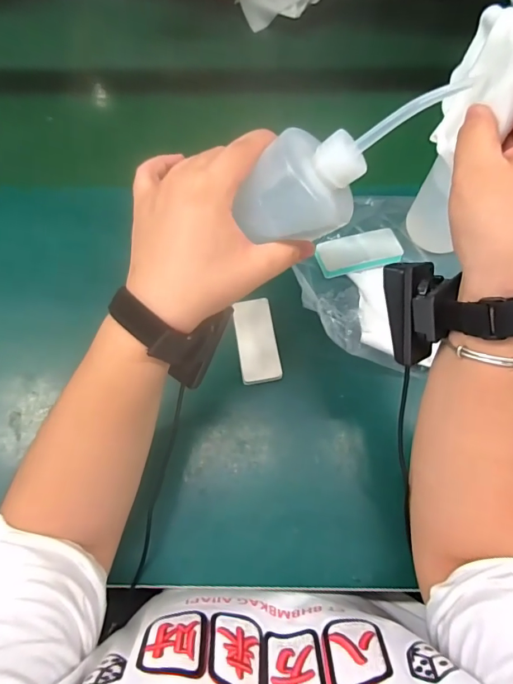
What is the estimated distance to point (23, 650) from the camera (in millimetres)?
241

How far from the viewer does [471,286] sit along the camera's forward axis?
256mm

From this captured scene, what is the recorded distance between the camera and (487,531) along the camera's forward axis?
0.30 m

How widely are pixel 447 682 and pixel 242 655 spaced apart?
12.3cm

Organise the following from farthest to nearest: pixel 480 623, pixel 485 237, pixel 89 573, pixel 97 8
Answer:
pixel 97 8
pixel 89 573
pixel 480 623
pixel 485 237

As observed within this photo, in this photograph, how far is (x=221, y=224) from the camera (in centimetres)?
27.1

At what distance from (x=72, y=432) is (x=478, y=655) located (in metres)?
0.30

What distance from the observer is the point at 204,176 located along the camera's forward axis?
0.27m

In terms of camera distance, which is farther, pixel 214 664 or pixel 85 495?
pixel 85 495

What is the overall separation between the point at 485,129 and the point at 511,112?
0.97 inches

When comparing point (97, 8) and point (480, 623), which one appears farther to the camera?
point (97, 8)

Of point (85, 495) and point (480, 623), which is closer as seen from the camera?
point (480, 623)

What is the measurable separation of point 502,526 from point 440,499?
1.70 inches

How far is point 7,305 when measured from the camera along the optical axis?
0.48 m

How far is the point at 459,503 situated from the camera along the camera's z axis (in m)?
0.32

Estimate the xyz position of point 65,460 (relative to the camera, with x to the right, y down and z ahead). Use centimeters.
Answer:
(-13.6, 8.5, 30.2)

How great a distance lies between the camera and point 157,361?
288mm

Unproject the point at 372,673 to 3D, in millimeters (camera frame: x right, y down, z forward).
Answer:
(70, 199, 254)

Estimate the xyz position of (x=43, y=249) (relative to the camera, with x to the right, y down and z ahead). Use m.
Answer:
(-0.256, -0.111, 0.509)

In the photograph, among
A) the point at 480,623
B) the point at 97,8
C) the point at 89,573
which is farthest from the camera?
the point at 97,8

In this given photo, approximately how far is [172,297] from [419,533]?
0.895ft

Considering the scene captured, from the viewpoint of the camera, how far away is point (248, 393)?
0.44 meters

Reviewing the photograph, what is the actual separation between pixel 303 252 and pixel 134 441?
191mm
